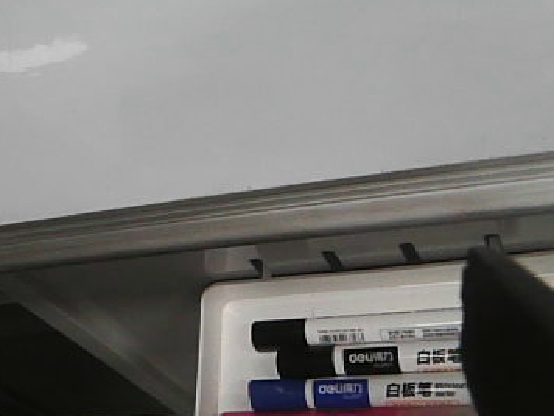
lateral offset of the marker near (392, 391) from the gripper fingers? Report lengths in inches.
3.4 in to the right
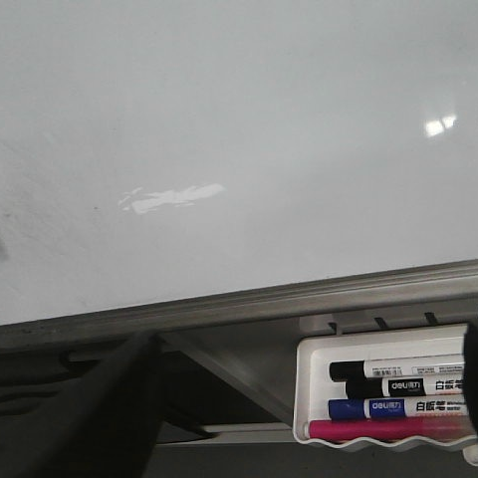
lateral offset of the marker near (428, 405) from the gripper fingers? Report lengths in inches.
3.6 in to the right
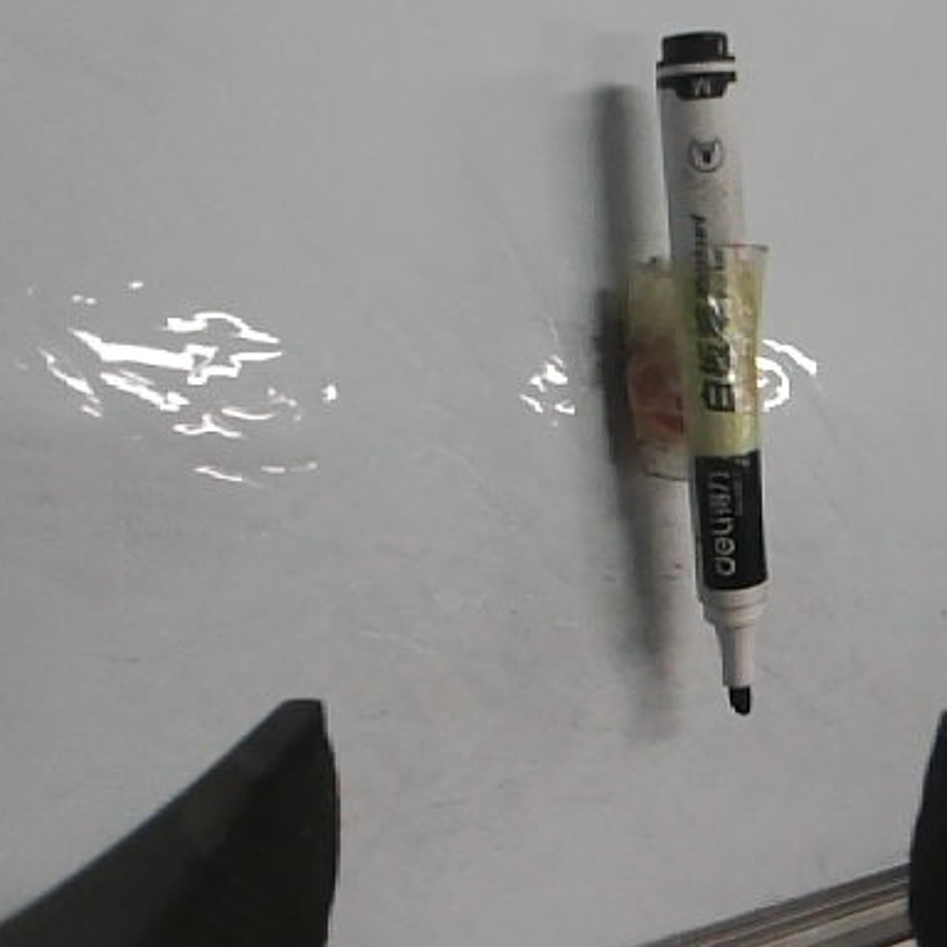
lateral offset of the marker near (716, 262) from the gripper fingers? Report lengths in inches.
0.7 in to the right
